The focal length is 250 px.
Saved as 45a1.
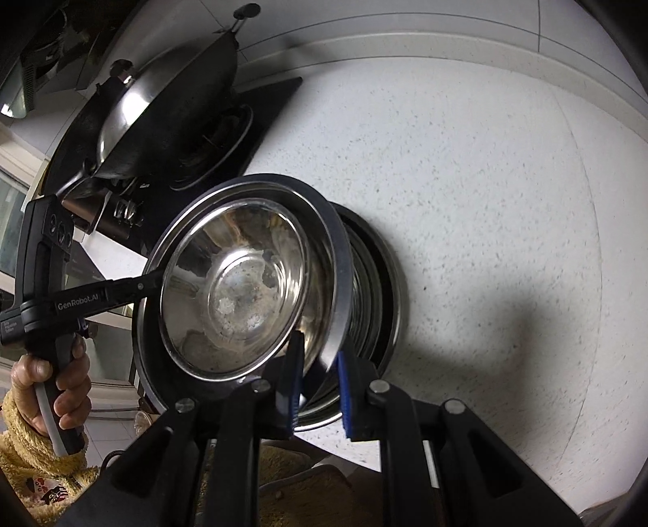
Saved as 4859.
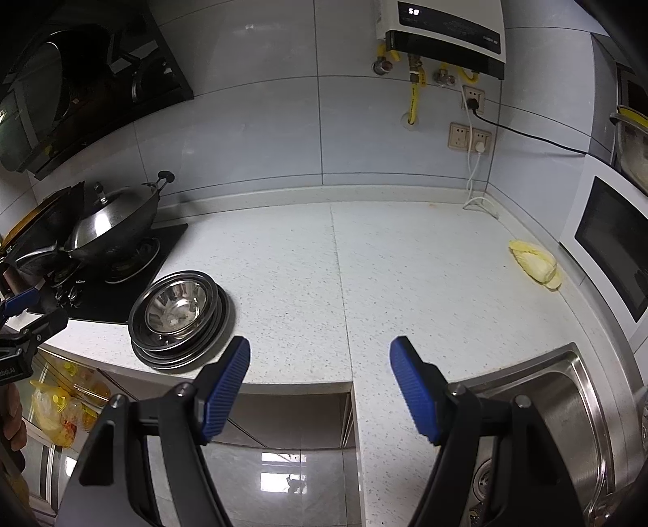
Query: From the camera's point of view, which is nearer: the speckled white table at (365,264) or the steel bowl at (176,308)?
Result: That's the steel bowl.
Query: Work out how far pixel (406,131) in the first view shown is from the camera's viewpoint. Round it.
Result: Somewhere near 24 centimeters.
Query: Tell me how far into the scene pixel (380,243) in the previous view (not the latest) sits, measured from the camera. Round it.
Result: It's about 19 centimeters away.
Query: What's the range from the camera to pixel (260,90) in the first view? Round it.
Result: Estimated at 38 centimeters.
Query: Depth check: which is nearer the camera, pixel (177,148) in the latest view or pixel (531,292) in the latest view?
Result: That would be pixel (531,292) in the latest view.
